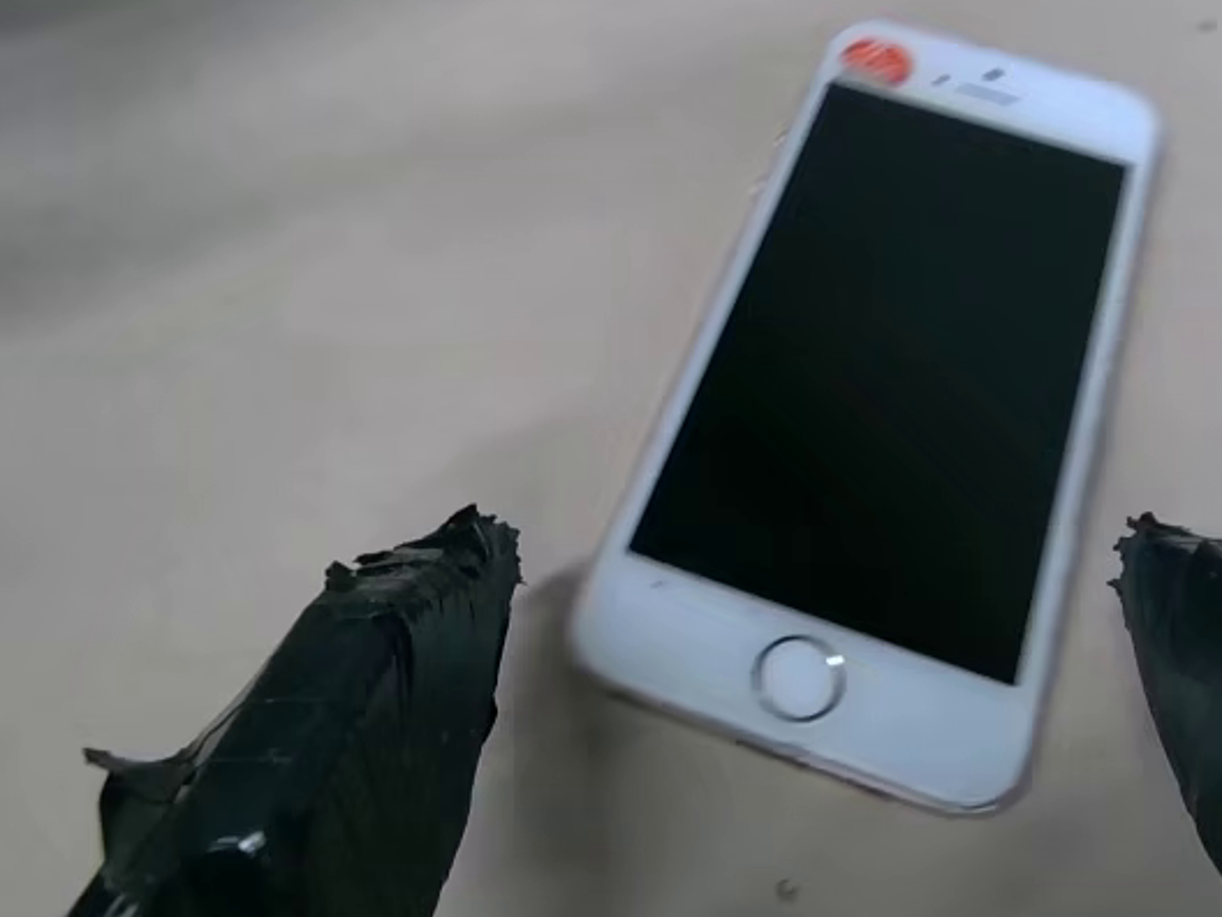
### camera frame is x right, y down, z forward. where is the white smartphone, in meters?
(0.012, 0.010, 0.107)

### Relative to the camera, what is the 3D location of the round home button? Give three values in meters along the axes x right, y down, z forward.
(0.008, 0.021, 0.101)

